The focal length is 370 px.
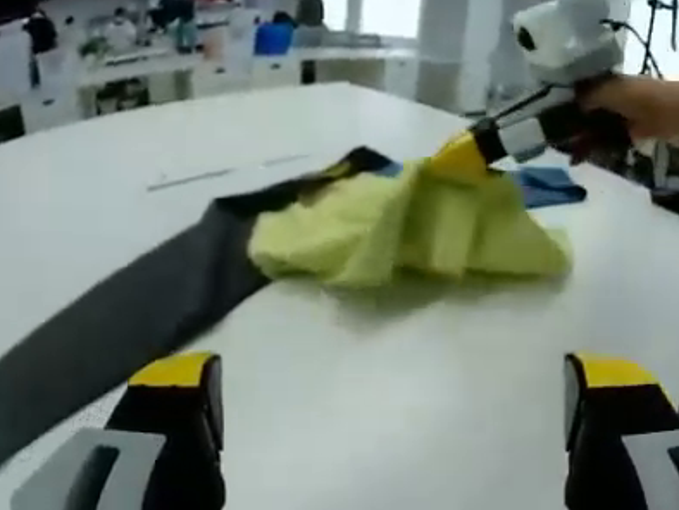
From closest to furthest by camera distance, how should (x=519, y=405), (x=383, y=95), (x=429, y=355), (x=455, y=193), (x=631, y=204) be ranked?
(x=519, y=405) → (x=429, y=355) → (x=455, y=193) → (x=631, y=204) → (x=383, y=95)

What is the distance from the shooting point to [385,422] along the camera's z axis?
0.199 m

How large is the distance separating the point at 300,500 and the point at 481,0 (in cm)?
445.4

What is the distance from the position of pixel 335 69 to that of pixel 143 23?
3689 mm

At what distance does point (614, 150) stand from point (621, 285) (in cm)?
14.2

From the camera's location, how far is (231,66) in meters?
2.134

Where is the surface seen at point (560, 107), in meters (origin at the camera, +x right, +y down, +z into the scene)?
(0.157, -0.103, 0.212)

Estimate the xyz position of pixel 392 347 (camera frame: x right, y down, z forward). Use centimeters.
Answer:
(3.5, 6.5, 25.0)

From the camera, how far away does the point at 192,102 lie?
0.927 meters

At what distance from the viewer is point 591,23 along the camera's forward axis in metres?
0.174

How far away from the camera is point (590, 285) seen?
11.52 inches

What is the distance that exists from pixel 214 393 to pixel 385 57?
310.3cm

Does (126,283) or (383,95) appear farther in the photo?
(383,95)

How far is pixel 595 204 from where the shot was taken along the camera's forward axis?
443 millimetres

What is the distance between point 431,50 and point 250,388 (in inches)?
174.97

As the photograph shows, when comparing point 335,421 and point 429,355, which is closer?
point 335,421

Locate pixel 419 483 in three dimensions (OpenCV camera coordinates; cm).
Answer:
(3.7, 12.3, 16.5)

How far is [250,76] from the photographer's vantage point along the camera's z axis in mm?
2201

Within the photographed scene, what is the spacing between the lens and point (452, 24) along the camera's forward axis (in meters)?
3.365

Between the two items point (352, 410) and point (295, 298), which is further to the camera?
point (295, 298)

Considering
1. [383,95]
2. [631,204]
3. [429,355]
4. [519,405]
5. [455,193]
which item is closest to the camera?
[519,405]

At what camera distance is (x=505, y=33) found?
3.624 metres

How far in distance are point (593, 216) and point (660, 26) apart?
377.6 cm
